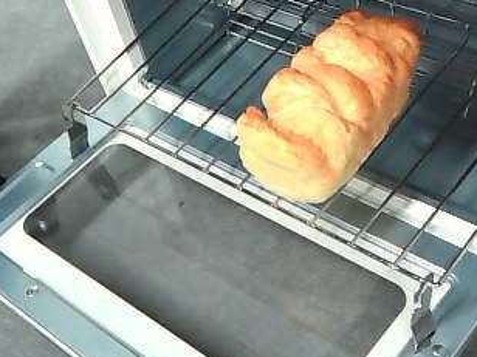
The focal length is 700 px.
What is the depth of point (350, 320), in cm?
39.9
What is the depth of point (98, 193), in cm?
50.6
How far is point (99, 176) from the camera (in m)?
0.515
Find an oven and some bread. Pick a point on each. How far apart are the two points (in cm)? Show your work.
Oven: at (277, 329), depth ≈ 40.5 cm
Bread: at (336, 102), depth ≈ 32.4 cm
Gap across the image ≈ 11.5 cm
Depth gap = 40.5 − 32.4 = 8.1 cm
Total distance = √(gap across the image² + depth gap²) = √(11.5² + 8.1²) = 14.1 cm
